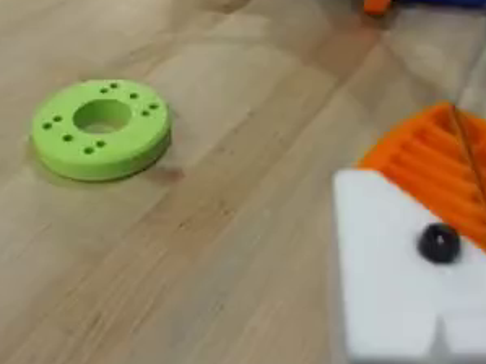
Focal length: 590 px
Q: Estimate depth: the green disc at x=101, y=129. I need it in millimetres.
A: 415 millimetres
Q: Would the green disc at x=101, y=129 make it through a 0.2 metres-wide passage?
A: yes
